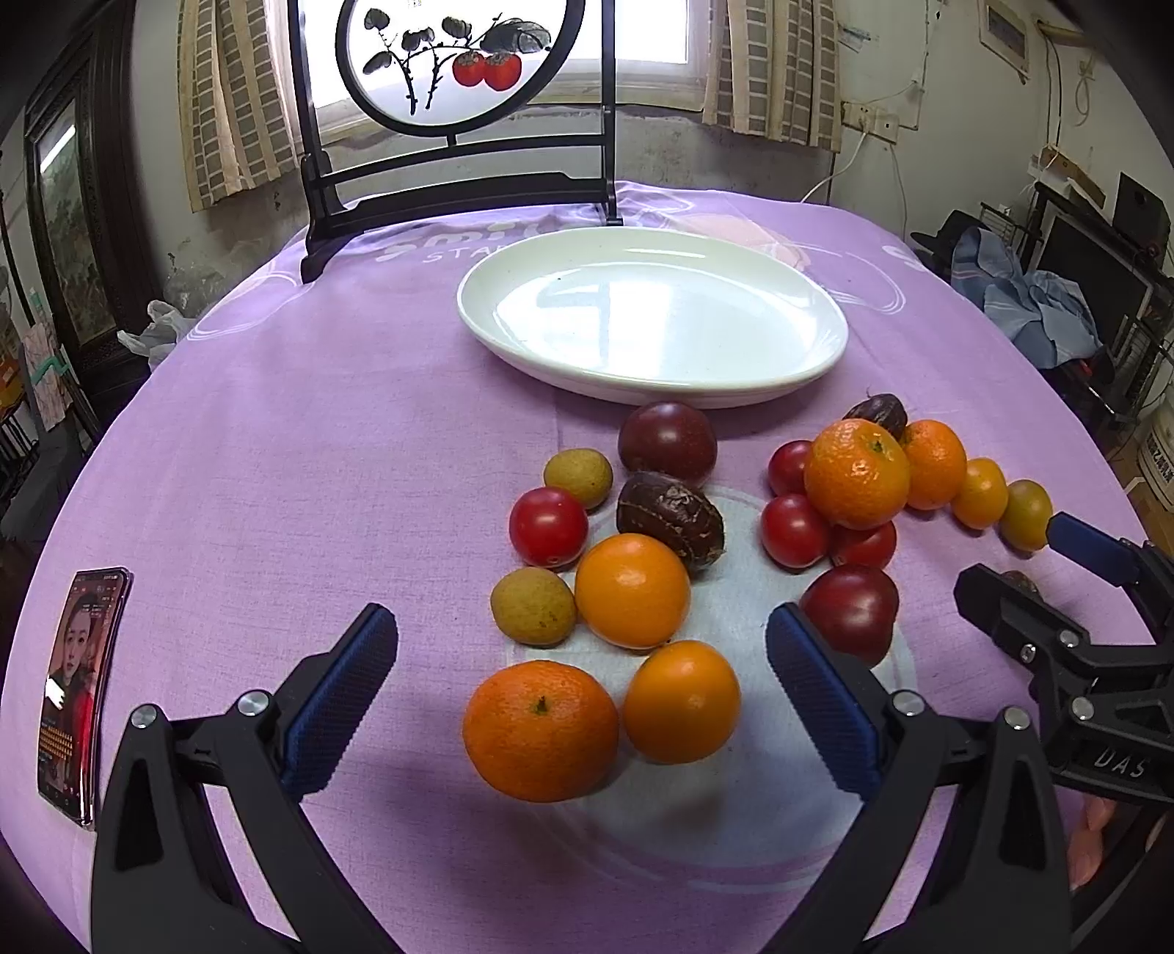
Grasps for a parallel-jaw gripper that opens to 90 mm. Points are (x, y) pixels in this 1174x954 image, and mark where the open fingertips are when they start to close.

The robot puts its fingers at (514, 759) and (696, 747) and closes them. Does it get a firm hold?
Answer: No

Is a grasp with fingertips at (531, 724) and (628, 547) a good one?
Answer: No

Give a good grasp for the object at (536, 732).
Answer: [[459, 743], [746, 729]]

